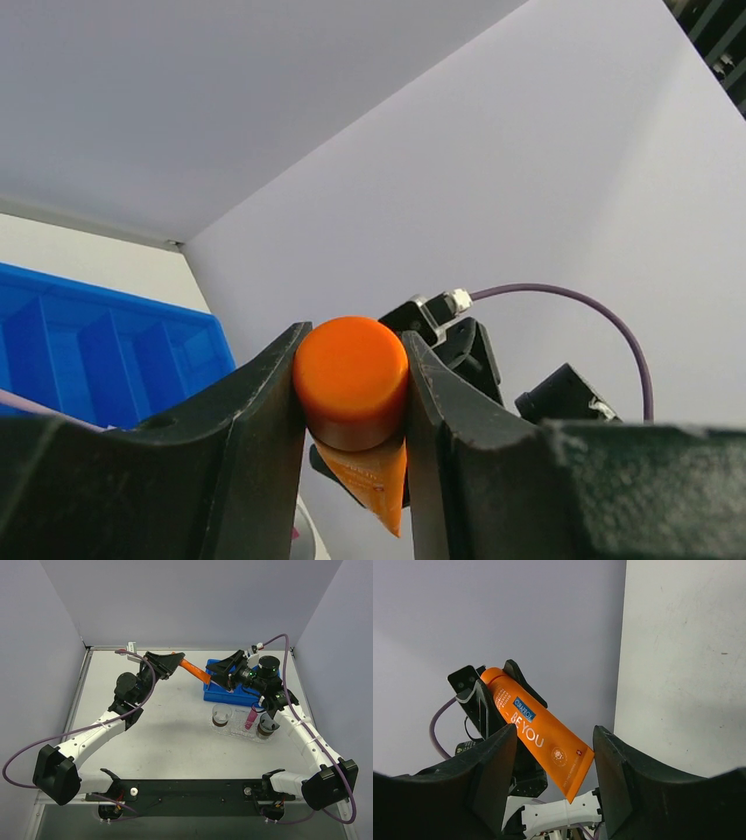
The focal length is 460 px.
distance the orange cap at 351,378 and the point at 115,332 Estimated: 505 millimetres.
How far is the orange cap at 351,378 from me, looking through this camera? It's about 111 millimetres away.
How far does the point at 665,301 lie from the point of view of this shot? Depth: 688 millimetres.
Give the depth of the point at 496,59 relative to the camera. 790 millimetres from the camera.
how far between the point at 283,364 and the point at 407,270 roughly 696 millimetres
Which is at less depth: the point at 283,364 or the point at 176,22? The point at 283,364, by the look of it.
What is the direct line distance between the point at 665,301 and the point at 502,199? About 293 millimetres apart.
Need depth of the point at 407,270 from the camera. 798 millimetres, roughly.
